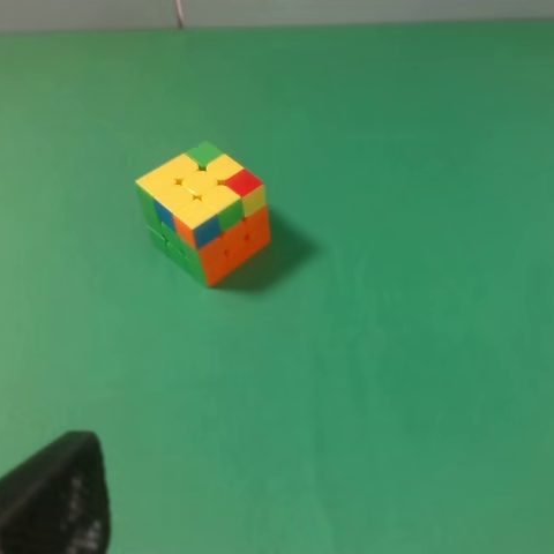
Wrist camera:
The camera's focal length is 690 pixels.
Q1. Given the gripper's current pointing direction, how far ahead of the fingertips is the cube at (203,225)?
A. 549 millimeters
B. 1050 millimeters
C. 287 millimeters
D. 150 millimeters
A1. C.

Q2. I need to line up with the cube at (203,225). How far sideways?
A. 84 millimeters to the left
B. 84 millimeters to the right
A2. A.

